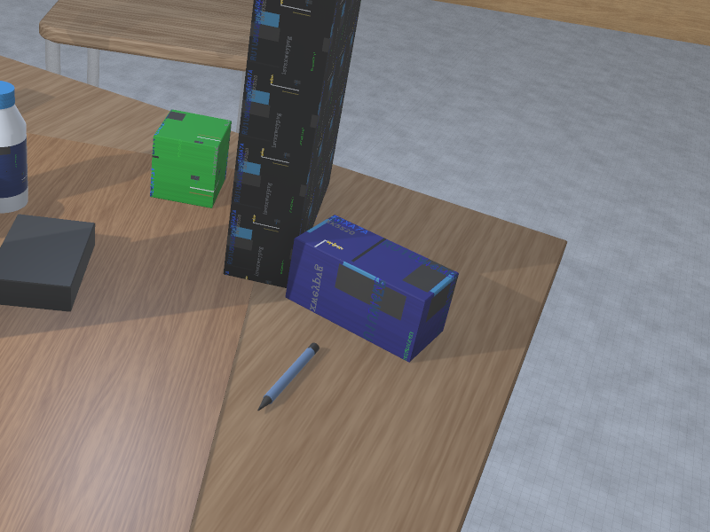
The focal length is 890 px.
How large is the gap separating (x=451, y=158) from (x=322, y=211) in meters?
1.804

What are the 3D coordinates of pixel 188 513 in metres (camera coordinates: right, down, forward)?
(-0.099, 0.147, 0.530)

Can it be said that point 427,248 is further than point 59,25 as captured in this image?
No

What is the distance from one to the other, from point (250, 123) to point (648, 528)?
1137 mm

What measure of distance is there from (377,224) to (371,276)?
0.197 meters

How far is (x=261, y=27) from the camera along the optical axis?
63.6cm

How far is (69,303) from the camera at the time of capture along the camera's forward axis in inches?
26.24

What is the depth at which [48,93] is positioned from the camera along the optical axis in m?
0.996

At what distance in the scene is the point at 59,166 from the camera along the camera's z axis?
0.857 m

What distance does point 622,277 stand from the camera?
7.214 feet

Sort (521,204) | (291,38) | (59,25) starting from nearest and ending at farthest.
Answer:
(291,38) < (59,25) < (521,204)

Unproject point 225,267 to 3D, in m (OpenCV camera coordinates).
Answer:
(-0.108, 0.001, 0.744)

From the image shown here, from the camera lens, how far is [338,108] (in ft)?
2.741

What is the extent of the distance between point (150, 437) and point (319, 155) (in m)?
0.283

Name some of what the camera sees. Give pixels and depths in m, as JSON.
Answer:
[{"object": "pen", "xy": [288, 375], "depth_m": 0.644}, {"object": "box", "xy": [44, 262], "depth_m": 0.680}]

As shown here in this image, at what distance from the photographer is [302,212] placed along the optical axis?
70.8 centimetres

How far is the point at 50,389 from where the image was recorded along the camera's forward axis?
598 mm

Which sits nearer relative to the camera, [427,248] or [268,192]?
[268,192]
